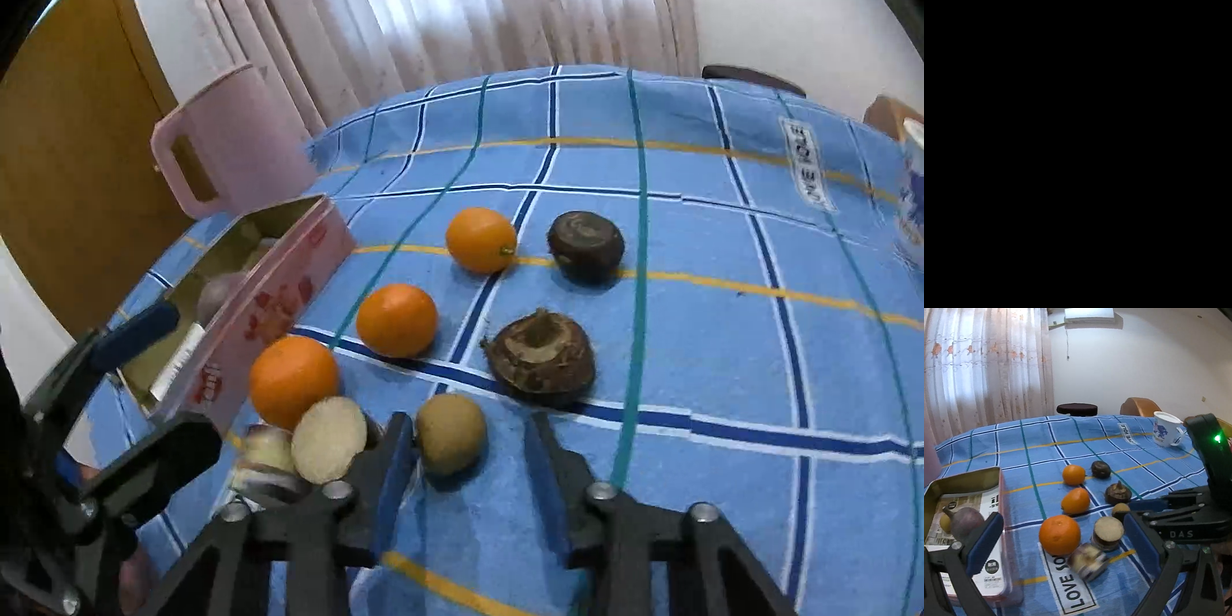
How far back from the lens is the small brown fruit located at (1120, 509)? Approximately 18.3 cm.
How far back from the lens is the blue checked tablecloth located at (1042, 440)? Approximately 39.4 cm.
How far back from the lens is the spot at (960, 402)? Approximately 84.0 cm.
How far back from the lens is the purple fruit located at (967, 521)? Approximately 12.3 cm.
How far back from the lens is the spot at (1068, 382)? Approximately 232.2 cm.
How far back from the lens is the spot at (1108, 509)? Approximately 20.8 cm.
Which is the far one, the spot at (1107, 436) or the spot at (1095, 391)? The spot at (1095, 391).
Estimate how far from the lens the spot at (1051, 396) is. Approximately 232.8 cm.
